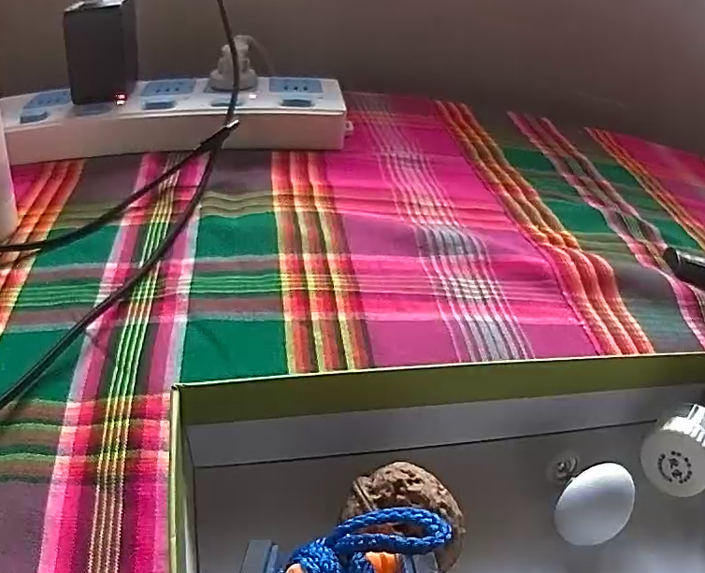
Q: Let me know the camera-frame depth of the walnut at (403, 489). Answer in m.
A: Roughly 0.128m from the viewpoint.
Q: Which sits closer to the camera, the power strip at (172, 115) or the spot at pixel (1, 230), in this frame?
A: The spot at pixel (1, 230) is closest.
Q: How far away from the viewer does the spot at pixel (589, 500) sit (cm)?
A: Its depth is about 13.8cm.
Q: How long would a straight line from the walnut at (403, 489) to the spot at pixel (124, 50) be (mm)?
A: approx 314mm
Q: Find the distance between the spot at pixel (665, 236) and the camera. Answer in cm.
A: Close to 32.9cm.
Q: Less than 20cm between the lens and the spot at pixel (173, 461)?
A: yes
